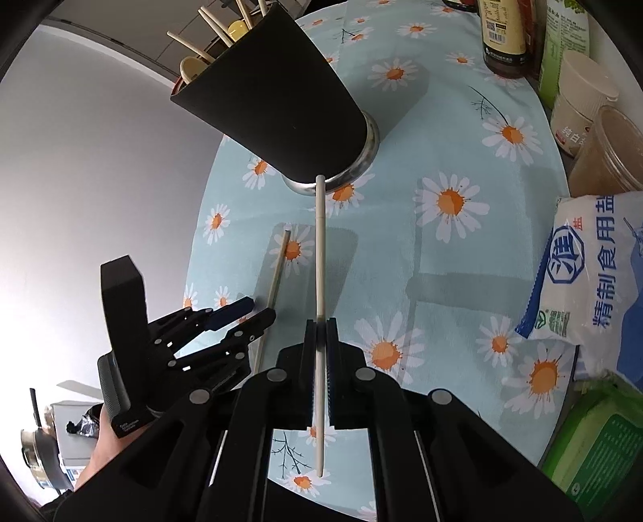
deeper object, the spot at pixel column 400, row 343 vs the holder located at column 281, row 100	the spot at pixel column 400, row 343
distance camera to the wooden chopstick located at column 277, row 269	25.1 centimeters
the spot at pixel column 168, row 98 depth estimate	106.8 centimeters
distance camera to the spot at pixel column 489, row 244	15.4 centimeters
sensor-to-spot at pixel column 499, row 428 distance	11.9 centimeters
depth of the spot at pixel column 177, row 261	133.9 centimeters
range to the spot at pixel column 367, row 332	19.3 centimeters
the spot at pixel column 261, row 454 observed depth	4.7 centimeters
